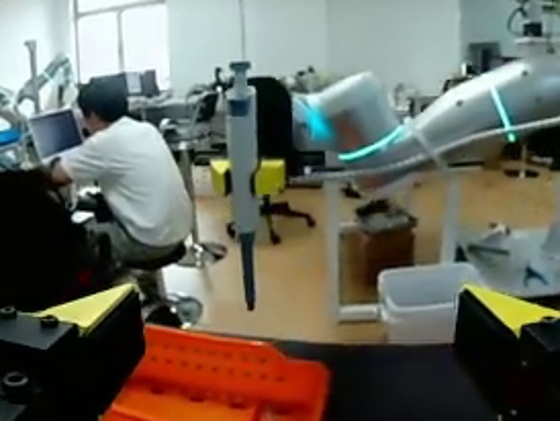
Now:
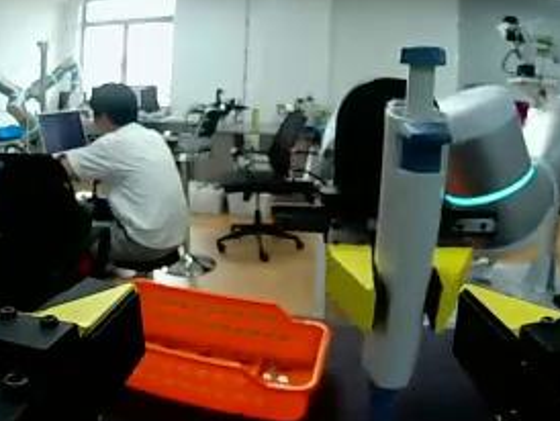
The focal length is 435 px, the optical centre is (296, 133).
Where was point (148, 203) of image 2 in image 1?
[147, 200]
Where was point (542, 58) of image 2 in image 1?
[549, 15]
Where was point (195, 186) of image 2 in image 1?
[199, 171]
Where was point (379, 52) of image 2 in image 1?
[377, 17]
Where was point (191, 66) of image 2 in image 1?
[187, 46]
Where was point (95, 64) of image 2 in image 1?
[91, 54]
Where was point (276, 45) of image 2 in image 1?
[272, 18]
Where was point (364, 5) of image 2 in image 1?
out of view
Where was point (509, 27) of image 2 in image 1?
out of view
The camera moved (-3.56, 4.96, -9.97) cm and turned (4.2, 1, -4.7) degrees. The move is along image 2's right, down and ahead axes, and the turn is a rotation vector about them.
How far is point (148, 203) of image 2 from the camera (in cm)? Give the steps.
Same point in image 1: (147, 200)
Lens distortion: too large to triangulate
Depth ≈ 177.9 cm
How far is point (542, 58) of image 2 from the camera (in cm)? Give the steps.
Same point in image 1: (549, 15)
Lens distortion: too large to triangulate
Depth ≈ 201.6 cm
